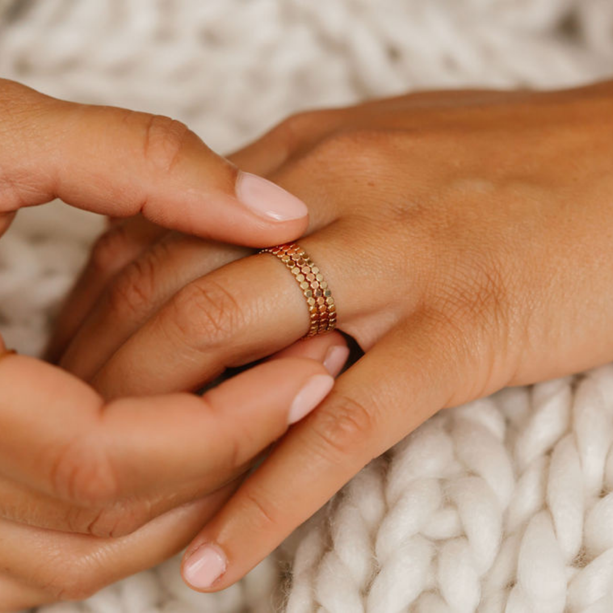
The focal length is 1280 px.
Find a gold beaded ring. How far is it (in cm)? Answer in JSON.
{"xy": [309, 286], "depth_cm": 23.4}
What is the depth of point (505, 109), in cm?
27.8
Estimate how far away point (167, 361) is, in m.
0.232
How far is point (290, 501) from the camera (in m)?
0.220
